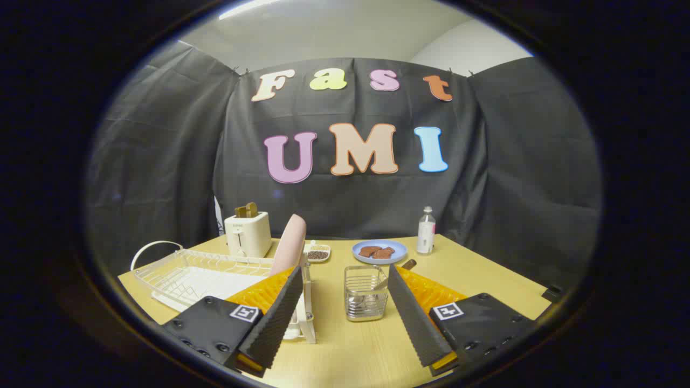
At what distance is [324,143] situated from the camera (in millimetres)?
917

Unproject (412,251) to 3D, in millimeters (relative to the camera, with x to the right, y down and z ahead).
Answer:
(263, 243, 679)

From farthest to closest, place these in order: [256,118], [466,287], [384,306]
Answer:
[256,118], [466,287], [384,306]

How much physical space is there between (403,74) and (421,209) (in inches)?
45.93

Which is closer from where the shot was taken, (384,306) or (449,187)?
(384,306)

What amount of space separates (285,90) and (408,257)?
125.0 centimetres

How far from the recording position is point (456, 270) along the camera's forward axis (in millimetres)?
454

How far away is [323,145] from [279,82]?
63.5cm

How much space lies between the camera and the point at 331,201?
0.958 metres

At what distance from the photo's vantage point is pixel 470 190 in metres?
1.003

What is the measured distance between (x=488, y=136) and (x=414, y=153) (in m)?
0.712

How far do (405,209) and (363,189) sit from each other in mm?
281

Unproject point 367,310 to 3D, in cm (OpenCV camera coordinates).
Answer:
(3.4, 22.9, 26.4)

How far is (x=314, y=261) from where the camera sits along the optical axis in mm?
566

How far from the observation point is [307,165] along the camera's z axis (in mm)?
915

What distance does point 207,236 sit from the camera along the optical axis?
74.2 centimetres

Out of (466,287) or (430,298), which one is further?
(466,287)

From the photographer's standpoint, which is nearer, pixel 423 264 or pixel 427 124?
pixel 423 264

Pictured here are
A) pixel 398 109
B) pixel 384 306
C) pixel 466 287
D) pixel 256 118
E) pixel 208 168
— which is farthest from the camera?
pixel 398 109

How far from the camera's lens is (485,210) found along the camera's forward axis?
3.261 ft

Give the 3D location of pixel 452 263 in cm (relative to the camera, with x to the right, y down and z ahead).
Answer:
(36.9, 25.5, 52.0)

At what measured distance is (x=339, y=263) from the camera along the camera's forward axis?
22.68 inches

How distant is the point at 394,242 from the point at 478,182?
0.845 m
